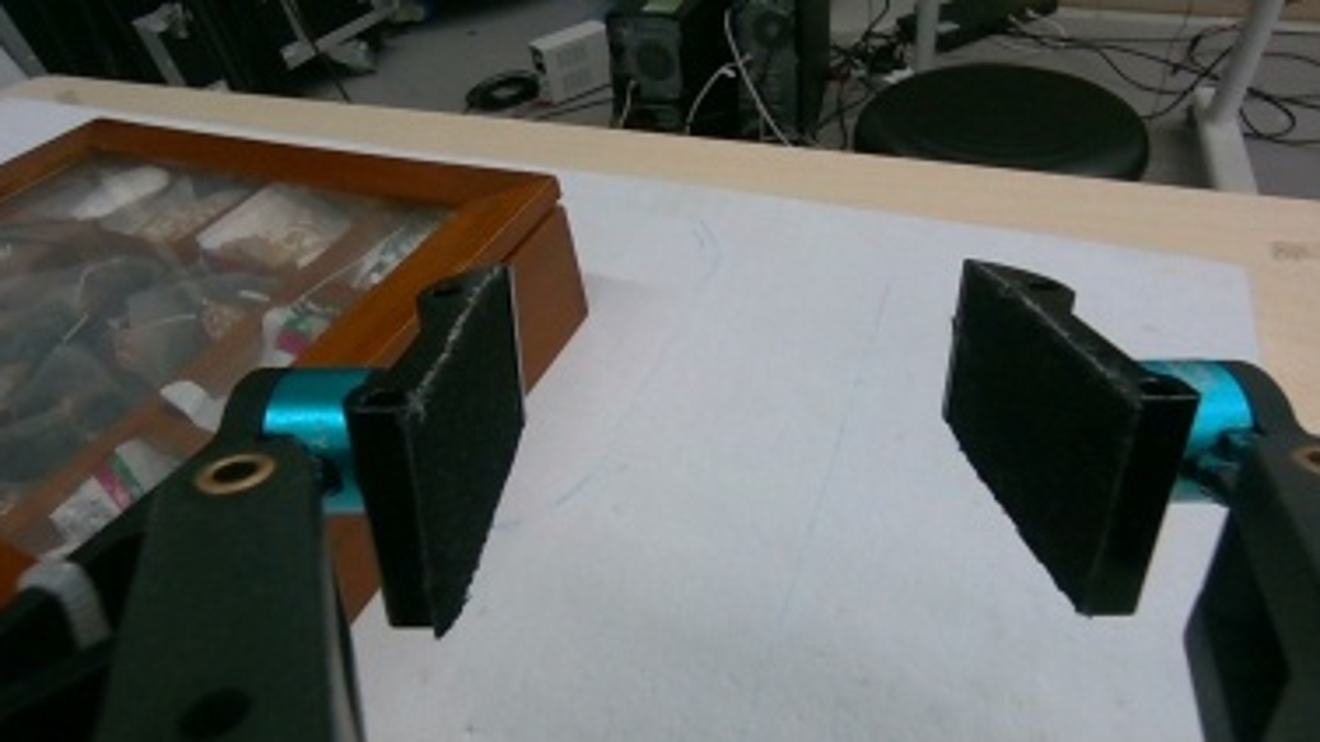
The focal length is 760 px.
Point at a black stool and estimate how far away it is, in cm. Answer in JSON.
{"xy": [982, 113], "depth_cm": 85.4}
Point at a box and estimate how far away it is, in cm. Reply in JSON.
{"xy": [162, 260], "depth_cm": 27.3}
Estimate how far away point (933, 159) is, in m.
0.796
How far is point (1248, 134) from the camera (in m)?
1.548
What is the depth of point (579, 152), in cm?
44.1
